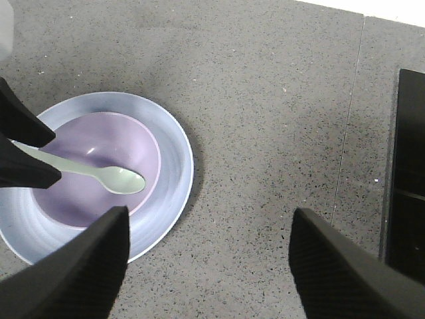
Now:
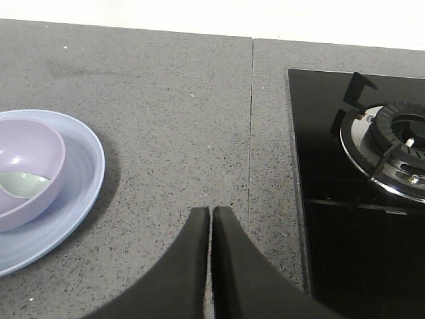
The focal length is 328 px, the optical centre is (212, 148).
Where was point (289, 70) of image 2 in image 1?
[401, 70]
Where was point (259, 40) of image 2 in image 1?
[371, 19]
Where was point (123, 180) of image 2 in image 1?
[206, 183]
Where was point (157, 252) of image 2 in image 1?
[233, 269]
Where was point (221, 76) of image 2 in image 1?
[320, 66]
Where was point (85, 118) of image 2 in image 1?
[174, 102]
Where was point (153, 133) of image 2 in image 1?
[239, 132]
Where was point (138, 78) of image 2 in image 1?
[229, 57]
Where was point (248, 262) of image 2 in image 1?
on the gripper
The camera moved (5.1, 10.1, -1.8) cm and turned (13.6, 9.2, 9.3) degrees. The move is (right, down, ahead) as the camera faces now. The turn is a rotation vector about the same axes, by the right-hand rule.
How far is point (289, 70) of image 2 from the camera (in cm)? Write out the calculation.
Match in image 1: (401, 70)
Lens distortion: small
Corrected for the turn = (401, 70) rotated by (-13.6, -9.2, -9.3) degrees = (324, 129)
Disparity in y = 129 - 70 = 59 px
Pixels from centre = 129 - 148 = -19 px
Depth = (focal length · move down - pixels from centre · move ahead) / disparity = (328 · 10.1 - (-19) · (-1.8)) / 59 = (3312.8 - 34.2) / 59 = 3278.6 / 59 = 55.6 cm
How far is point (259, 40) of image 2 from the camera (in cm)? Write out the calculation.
Match in image 1: (371, 19)
Lens distortion: small
Corrected for the turn = (371, 19) rotated by (-13.6, -9.2, -9.3) degrees = (288, 90)
Disparity in y = 90 - 40 = 50 px
Pixels from centre = 90 - 148 = -58 px
Depth = (focal length · move down - pixels from centre · move ahead) / disparity = (328 · 10.1 - (-58) · (-1.8)) / 50 = (3312.8 - 104.4) / 50 = 3208.4 / 50 = 64.2 cm
